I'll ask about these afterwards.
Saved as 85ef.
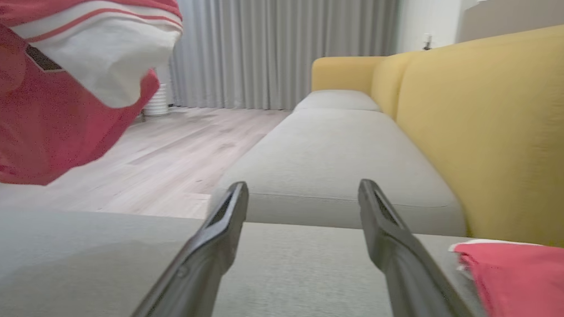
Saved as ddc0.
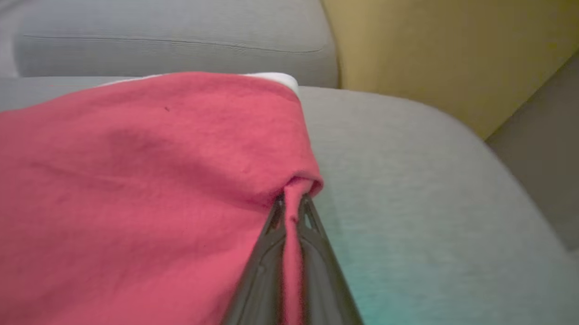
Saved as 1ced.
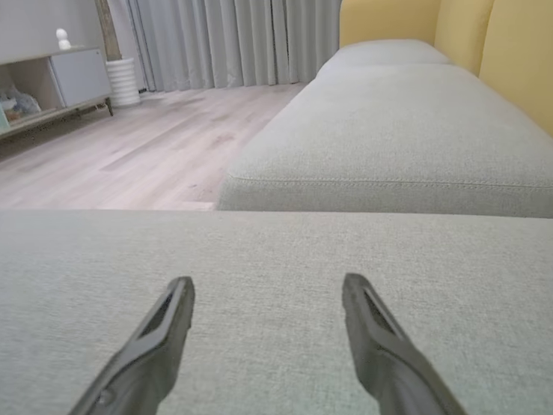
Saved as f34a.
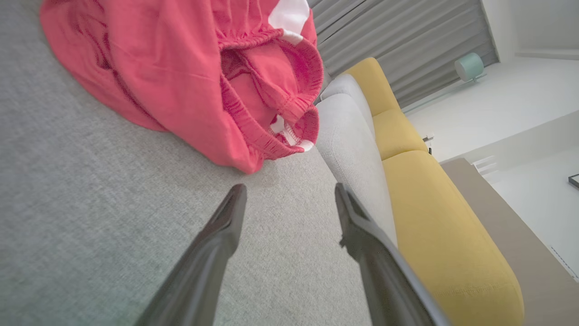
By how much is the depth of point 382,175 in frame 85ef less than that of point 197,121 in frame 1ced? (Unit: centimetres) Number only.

188.9

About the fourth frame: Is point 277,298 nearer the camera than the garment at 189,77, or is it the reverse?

garment at 189,77

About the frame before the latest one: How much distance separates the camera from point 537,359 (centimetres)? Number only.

18.6

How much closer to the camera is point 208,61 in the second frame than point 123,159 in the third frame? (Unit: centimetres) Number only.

155.7

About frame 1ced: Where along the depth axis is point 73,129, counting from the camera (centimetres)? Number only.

266.0

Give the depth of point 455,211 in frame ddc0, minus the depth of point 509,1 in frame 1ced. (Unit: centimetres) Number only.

-96.7

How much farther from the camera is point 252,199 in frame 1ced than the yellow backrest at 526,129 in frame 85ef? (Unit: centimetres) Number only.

16.7

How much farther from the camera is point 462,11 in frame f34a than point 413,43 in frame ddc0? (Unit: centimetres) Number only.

237.8

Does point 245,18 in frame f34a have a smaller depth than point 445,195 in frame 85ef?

yep

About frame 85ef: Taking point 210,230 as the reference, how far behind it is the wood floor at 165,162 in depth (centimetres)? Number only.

168.3

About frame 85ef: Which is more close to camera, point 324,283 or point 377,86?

point 324,283

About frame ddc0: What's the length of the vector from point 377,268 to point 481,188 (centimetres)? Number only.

13.2

